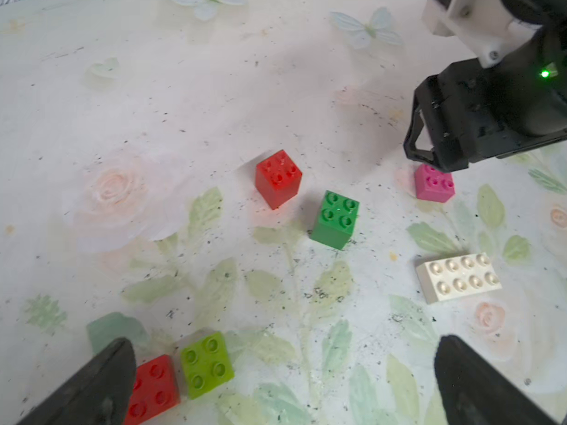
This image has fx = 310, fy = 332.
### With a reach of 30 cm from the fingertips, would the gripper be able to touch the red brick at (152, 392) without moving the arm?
yep

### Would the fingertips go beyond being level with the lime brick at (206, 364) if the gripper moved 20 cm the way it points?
yep

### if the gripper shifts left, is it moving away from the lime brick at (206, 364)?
nope

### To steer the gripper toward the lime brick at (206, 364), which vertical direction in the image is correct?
down

